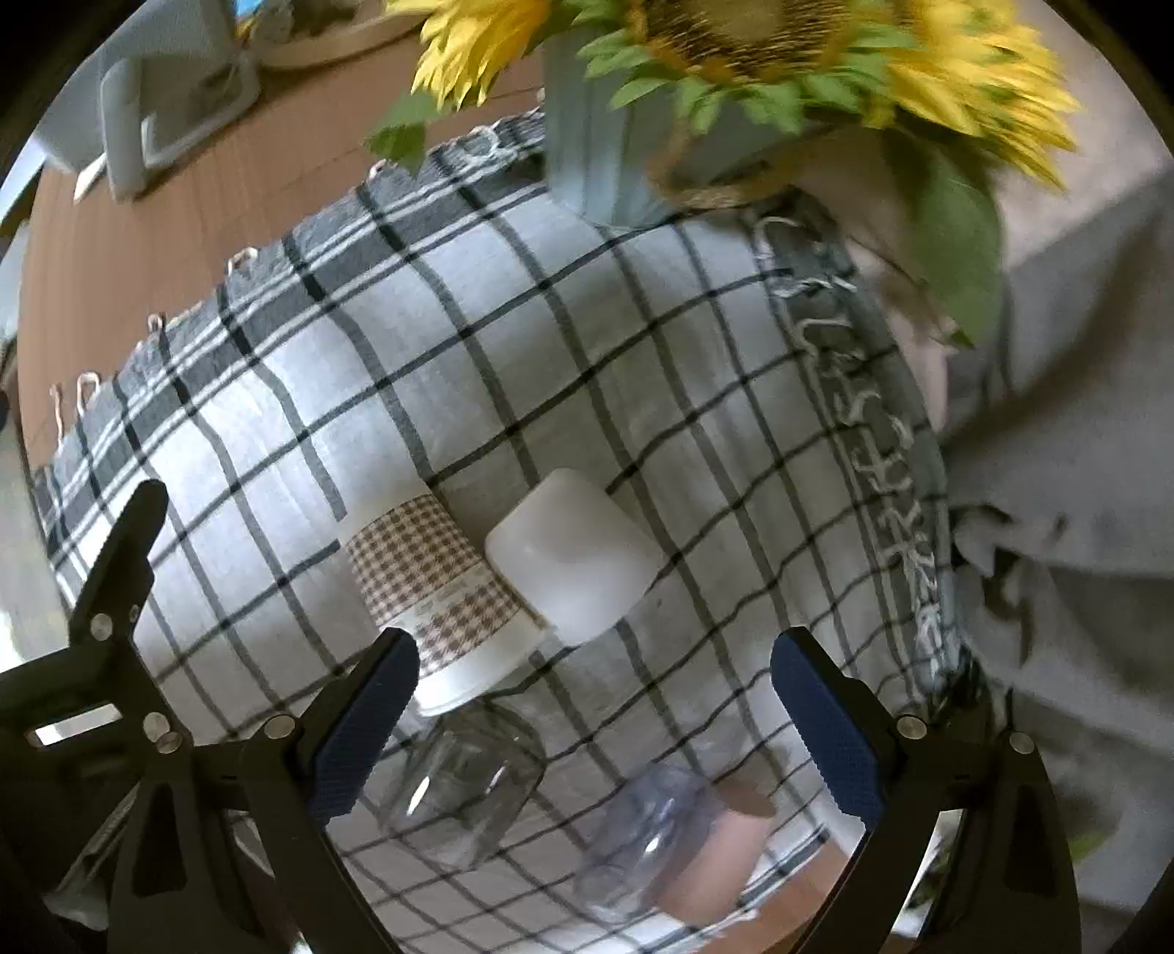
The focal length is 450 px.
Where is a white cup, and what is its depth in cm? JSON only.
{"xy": [573, 557], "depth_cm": 18.8}
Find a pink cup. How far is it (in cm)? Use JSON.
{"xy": [720, 859], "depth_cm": 23.1}
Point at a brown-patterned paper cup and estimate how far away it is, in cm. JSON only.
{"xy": [434, 579], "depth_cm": 17.4}
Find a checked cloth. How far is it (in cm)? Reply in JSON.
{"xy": [513, 352], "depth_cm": 23.6}
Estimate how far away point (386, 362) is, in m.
0.216
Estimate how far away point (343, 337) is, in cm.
20.8
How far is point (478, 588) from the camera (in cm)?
18.4
